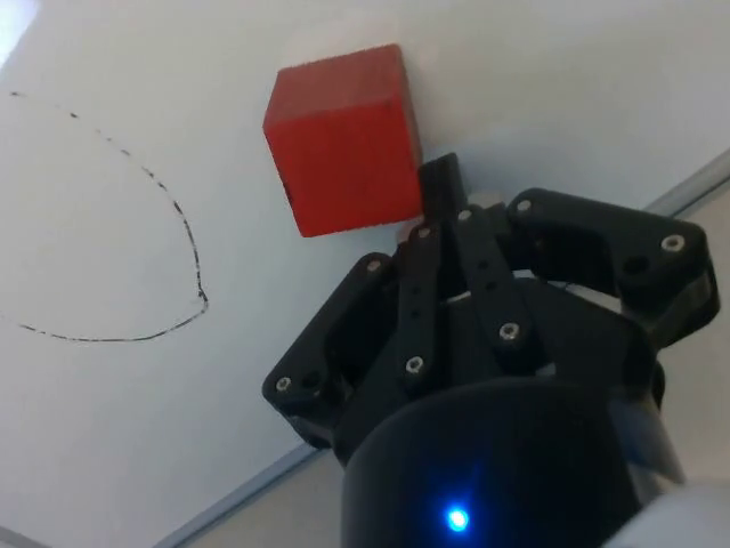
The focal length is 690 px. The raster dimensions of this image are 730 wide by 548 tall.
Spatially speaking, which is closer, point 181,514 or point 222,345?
point 222,345

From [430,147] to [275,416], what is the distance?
199 mm

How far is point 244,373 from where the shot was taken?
0.390 m

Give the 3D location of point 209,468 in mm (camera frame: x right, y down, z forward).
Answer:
(-102, 118, 450)

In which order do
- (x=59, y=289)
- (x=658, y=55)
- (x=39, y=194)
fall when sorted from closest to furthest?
(x=658, y=55) < (x=39, y=194) < (x=59, y=289)

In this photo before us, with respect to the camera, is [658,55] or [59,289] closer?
[658,55]

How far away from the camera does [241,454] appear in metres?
0.439

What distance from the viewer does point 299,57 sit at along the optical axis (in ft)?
0.889

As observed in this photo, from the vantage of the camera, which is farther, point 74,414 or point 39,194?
point 74,414

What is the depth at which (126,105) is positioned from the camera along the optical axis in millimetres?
288

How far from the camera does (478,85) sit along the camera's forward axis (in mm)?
275

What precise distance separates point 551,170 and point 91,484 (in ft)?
1.185

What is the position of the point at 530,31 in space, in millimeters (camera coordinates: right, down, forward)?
(61, -95, 261)

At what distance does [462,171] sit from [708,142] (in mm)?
100

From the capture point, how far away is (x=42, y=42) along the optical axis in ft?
0.894

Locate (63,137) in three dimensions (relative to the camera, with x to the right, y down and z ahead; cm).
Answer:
(-13.0, -6.3, 29.9)

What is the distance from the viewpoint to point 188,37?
0.268 meters

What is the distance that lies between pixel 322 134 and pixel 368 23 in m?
0.068

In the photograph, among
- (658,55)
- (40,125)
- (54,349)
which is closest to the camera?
(658,55)

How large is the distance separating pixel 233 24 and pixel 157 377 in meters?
0.210

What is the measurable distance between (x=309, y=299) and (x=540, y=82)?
0.152 meters

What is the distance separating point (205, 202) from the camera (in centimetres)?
31.6

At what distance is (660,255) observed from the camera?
15.0 centimetres
